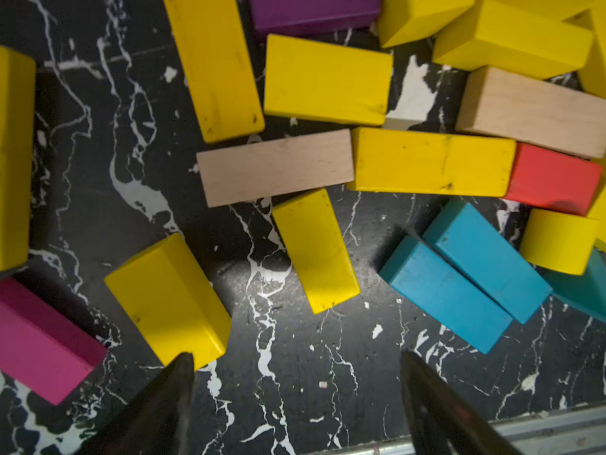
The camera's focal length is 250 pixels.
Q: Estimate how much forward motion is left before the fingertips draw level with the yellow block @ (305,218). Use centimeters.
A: 6
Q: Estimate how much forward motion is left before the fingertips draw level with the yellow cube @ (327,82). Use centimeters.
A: 7
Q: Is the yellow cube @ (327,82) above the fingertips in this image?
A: yes
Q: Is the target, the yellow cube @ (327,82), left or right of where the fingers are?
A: right
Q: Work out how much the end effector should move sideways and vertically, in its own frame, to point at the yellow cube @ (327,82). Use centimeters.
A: 1 right; 9 up
